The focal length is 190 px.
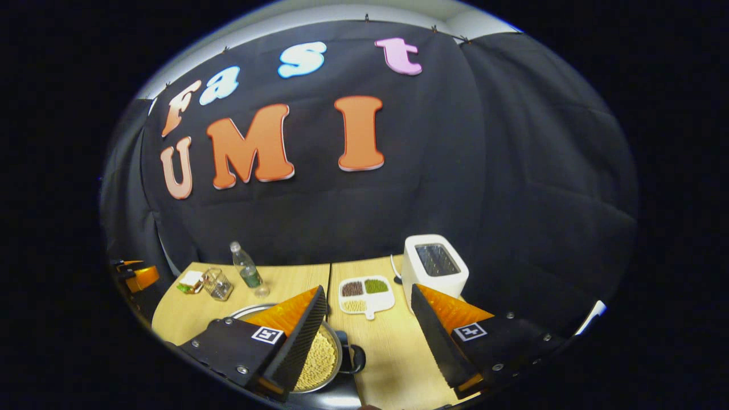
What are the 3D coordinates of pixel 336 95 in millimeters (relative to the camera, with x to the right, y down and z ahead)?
(-94, -412, 473)

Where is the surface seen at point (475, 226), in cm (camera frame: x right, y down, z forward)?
(49.6, 8.7, 71.5)

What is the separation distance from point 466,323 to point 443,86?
2.502 feet

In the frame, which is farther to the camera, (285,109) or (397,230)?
(397,230)

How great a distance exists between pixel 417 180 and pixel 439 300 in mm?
544

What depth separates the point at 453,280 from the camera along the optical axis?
31.9 cm

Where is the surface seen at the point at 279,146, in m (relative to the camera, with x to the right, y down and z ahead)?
(-0.276, -0.231, 0.506)

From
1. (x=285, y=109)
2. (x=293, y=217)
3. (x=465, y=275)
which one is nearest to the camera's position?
(x=465, y=275)

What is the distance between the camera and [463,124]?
0.543 metres

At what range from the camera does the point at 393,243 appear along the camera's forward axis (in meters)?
0.681

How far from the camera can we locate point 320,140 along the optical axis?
1.707 feet

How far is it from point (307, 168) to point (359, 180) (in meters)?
0.174

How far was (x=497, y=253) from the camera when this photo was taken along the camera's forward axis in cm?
62.0

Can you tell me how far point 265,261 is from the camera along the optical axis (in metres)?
0.638

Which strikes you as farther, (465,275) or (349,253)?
(349,253)

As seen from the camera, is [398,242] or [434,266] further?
[398,242]

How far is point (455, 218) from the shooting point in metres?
0.681

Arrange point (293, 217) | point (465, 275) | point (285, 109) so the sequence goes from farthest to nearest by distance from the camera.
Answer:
point (293, 217), point (285, 109), point (465, 275)

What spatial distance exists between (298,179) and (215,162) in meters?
0.341

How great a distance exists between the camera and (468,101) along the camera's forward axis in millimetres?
509

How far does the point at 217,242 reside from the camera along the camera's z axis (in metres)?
0.566

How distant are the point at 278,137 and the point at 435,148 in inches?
20.80

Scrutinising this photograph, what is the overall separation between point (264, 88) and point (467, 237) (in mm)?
1076
